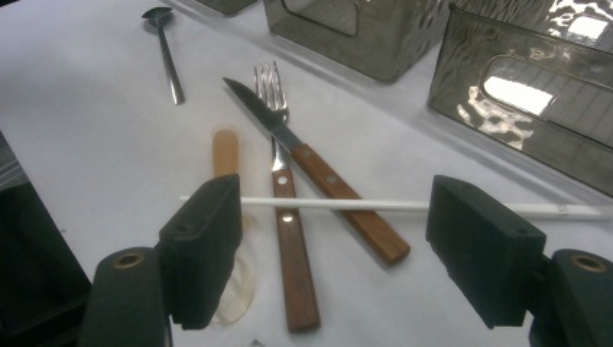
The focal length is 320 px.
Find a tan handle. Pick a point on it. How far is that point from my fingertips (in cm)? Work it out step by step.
Where the fingertips would meet: at (331, 192), depth ≈ 11.2 cm
Tan handle: at (224, 139), depth ≈ 22.1 cm
Ahead = object depth - fingertip depth = 22.1 - 11.2 = 10.9 cm
Right of the fingertips ≈ -6.6 cm
Down from the fingertips ≈ -3.1 cm
Straight-line distance = sqrt(ahead^2 + right^2 + down^2) = sqrt(10.9^2 + (-6.6)^2 + (-3.1)^2) = 13.1 cm
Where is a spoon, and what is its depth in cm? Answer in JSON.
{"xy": [156, 13], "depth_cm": 34.8}
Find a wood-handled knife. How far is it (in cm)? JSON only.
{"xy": [391, 246], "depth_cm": 16.8}
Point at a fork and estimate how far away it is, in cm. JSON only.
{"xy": [301, 307], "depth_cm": 15.4}
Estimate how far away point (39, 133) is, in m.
0.261
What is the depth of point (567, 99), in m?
0.167
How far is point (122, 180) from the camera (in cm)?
22.4
